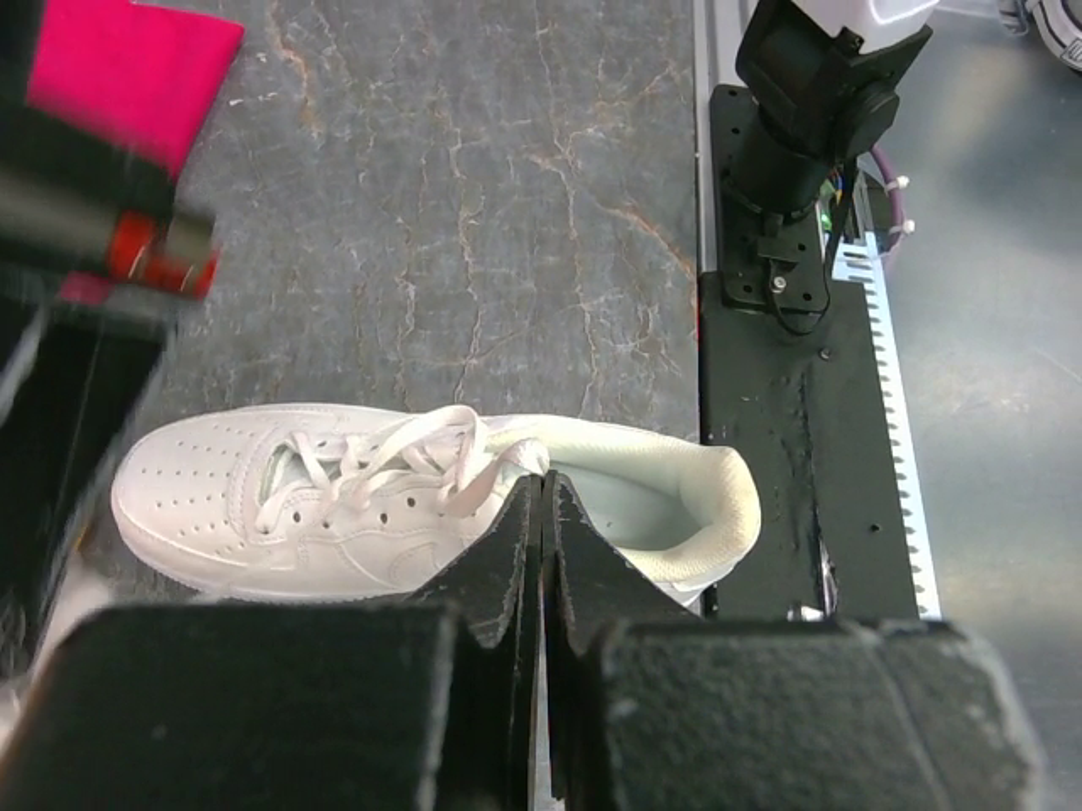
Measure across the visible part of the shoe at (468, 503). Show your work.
True size: about 26.8 cm
Edge pixels: (112, 501), (758, 506)
Size in the image = sqrt((758 - 112)^2 + (506 - 501)^2) = 646 px
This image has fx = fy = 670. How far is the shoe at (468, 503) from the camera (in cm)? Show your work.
Depth = focal length * true size / size in the image = 670 * 26.8 / 646 = 27.8 cm
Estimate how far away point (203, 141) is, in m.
0.432
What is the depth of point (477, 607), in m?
0.079
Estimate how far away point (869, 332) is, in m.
0.431
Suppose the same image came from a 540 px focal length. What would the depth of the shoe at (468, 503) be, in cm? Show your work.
Depth = focal length * true size / size in the image = 540 * 26.8 / 646 = 22.4 cm
